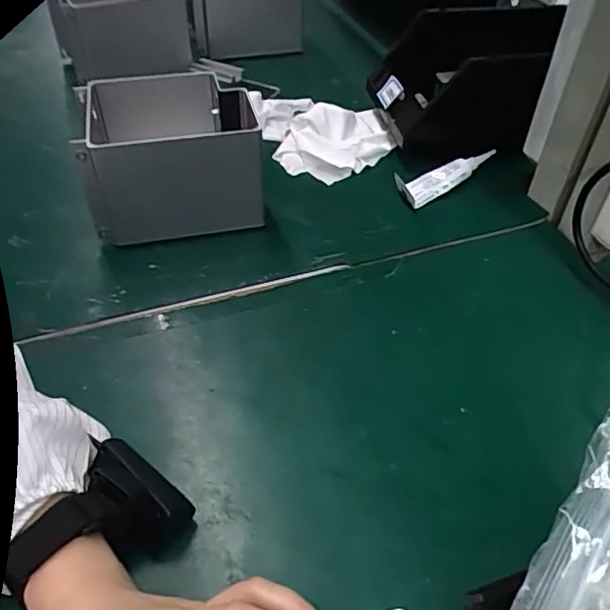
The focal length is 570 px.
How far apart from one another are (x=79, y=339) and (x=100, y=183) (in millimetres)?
137

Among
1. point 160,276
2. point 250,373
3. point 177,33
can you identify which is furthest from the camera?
point 177,33

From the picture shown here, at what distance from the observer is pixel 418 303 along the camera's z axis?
0.498 meters

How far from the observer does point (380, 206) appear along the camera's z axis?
23.54 inches

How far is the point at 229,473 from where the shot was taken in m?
0.389

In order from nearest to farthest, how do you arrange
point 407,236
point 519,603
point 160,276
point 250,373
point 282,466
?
point 519,603 < point 282,466 < point 250,373 < point 160,276 < point 407,236

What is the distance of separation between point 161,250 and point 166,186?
64mm

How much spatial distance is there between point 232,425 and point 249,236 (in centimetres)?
20.9

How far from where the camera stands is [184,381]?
1.438 feet

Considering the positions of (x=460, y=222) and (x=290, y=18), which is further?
(x=290, y=18)

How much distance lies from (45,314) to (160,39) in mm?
487

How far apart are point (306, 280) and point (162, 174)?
6.19 inches

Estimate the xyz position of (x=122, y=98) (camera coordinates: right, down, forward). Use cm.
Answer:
(-18.0, -20.3, 55.8)

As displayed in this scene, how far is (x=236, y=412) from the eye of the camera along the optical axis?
42.3 centimetres

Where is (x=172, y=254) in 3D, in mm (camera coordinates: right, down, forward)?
(-124, -48, 531)

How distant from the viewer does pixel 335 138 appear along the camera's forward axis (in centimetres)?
65.1

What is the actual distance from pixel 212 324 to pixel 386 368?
14.9 cm

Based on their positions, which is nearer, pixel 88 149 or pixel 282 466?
pixel 282 466

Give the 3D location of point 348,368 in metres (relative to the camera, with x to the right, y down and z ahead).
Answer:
(0.034, 0.050, 0.449)

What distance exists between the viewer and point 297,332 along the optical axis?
0.471 metres

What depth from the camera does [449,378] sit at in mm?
446

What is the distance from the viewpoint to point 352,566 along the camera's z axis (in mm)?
350
